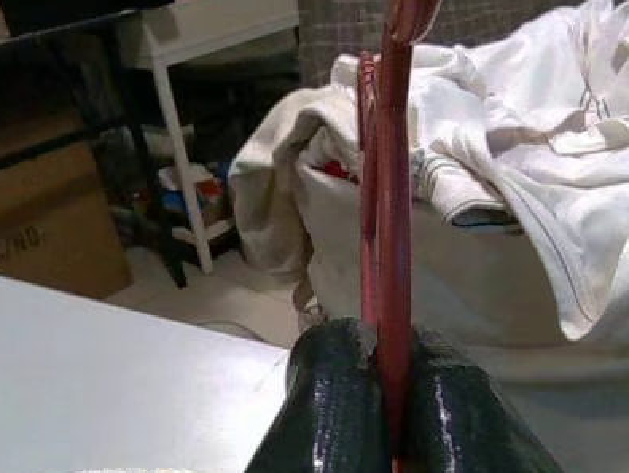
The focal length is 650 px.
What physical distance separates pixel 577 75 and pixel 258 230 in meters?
0.285

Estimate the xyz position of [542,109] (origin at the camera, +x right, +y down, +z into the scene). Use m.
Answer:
(0.176, -0.097, 0.500)

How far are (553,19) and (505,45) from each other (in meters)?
0.047

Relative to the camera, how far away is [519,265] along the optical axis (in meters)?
0.325

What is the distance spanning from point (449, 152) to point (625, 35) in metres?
0.259

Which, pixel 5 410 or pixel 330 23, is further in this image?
pixel 330 23

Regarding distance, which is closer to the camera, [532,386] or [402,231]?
[402,231]

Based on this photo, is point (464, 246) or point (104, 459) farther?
point (464, 246)

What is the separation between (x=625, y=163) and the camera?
0.325 meters

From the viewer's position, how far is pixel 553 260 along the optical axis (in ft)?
0.959

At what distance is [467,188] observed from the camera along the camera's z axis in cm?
29.7

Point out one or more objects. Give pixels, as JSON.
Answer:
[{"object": "red hanger", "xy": [387, 225]}]

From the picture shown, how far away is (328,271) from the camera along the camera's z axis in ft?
1.588

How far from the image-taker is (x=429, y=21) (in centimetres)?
7.3

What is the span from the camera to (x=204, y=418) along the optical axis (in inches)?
8.99

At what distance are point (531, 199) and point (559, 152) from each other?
3.41 inches

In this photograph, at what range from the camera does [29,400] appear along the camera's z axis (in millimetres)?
245

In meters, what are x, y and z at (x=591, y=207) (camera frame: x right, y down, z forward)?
(0.132, -0.013, 0.305)
